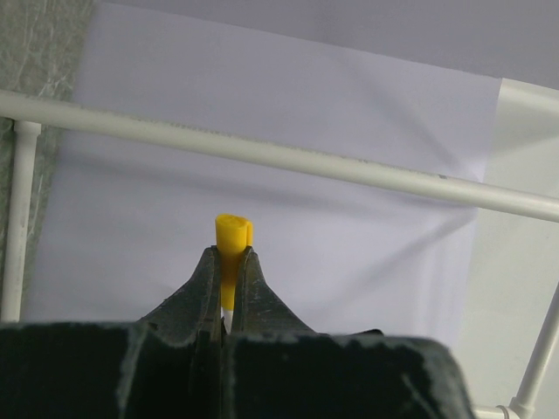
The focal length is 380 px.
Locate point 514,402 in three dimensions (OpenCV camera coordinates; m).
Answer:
(0.403, 0.333, 0.673)

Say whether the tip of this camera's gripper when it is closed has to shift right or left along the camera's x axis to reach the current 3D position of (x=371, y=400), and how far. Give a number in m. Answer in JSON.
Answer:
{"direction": "right", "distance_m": 0.025}

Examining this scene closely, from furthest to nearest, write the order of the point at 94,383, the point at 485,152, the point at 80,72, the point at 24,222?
the point at 485,152 → the point at 80,72 → the point at 24,222 → the point at 94,383

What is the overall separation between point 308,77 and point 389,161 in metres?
0.25

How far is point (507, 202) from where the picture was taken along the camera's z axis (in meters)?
0.40

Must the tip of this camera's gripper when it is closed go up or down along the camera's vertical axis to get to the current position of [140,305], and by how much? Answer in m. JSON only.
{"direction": "down", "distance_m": 0.166}

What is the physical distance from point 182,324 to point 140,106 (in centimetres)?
75.6

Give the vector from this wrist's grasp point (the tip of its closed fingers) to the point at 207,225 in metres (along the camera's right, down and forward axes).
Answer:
(-0.127, 0.014, 0.593)

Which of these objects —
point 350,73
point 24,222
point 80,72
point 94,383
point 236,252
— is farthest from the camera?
point 350,73

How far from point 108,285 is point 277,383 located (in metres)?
0.76

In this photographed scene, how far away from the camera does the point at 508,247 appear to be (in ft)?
3.03

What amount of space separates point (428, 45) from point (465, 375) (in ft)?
2.49

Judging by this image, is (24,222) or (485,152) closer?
(24,222)

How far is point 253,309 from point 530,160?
1.04 m

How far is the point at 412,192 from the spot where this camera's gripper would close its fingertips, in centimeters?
28.9

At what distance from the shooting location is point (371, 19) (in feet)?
2.70

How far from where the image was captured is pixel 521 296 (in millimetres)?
936

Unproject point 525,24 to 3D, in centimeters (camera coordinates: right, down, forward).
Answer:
(55.2, -41.7, 89.0)

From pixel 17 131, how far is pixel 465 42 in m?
0.90

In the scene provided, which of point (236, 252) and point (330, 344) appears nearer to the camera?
point (330, 344)

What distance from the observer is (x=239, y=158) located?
371 millimetres

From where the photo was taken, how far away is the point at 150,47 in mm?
757

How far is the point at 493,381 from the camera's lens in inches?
36.55

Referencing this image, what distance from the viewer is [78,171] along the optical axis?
2.314 feet

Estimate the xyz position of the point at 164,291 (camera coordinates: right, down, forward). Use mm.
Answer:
(-224, 159, 717)

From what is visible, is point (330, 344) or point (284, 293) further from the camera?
point (284, 293)

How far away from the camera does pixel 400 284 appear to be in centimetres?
83.6
